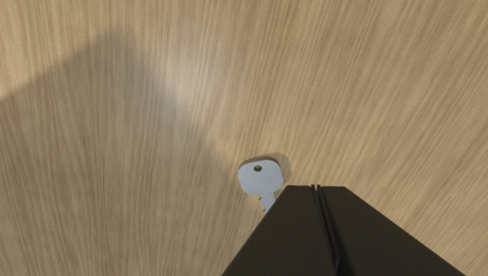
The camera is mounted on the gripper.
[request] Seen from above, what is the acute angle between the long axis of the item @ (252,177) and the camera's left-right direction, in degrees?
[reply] 77
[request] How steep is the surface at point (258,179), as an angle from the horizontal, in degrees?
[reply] 0
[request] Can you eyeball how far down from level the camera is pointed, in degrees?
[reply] 57
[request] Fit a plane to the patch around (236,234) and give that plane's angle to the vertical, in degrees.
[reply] 90
